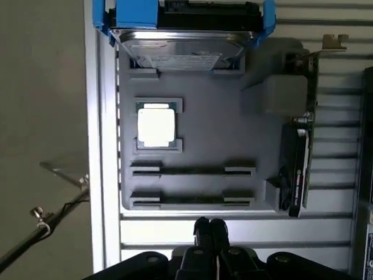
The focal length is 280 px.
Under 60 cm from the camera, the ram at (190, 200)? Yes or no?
Yes.

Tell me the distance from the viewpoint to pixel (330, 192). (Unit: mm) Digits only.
351

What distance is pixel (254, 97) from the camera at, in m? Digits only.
0.258

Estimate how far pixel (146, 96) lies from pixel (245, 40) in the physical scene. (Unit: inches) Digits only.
6.4

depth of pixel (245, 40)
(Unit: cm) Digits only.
19.3

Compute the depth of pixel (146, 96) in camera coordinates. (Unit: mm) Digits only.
328

